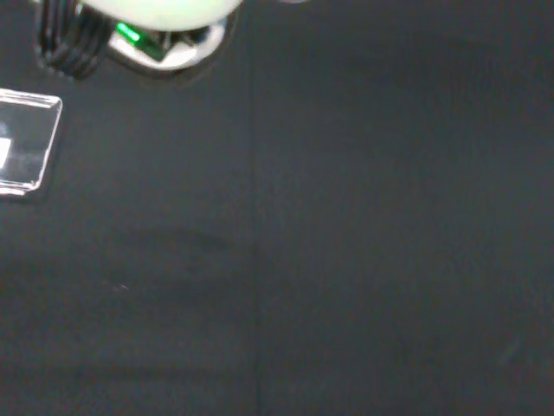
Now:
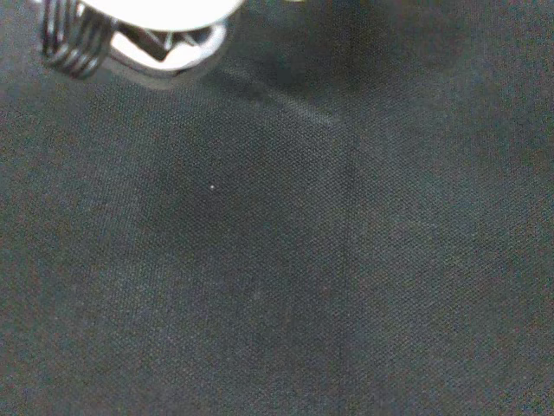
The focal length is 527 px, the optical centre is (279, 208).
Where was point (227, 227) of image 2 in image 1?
[220, 271]
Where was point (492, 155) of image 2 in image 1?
[306, 244]
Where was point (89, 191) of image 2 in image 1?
[173, 262]
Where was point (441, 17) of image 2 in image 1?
[287, 199]
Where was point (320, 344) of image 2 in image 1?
[253, 305]
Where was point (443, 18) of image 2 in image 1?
[288, 199]
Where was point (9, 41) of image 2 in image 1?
[139, 215]
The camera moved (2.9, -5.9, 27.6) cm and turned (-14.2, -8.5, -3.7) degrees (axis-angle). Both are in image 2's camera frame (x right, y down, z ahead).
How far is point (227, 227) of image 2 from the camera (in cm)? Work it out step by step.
Same point in image 1: (220, 271)
Lens distortion: small
With the camera's turn undone = (220, 271) rotated by (14.2, 8.5, 3.7) degrees = (299, 138)
Disparity in y = 138 − 227 = -89 px
Pixels from centre = 138 − 208 = -70 px
Depth = (focal length × move down − pixels from centre × move ahead) / disparity = (527 × (-5.9) − (-70) × 27.6) / (-89) = (-3109.3 − (-1932)) / (-89) = -1177.3 / (-89) = 13.2 cm
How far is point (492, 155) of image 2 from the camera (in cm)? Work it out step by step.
Same point in image 1: (306, 244)
Lens distortion: small
With the camera's turn undone = (306, 244) rotated by (14.2, 8.5, 3.7) degrees = (389, 116)
Disparity in x = 389 − 492 = -103 px
Pixels from centre = 389 − 279 = 110 px
Depth = (focal length × move right − pixels from centre × move ahead) / disparity = (527 × 2.9 − 110 × 27.6) / (-103) = (1528.3 − 3036) / (-103) = -1507.7 / (-103) = 14.6 cm
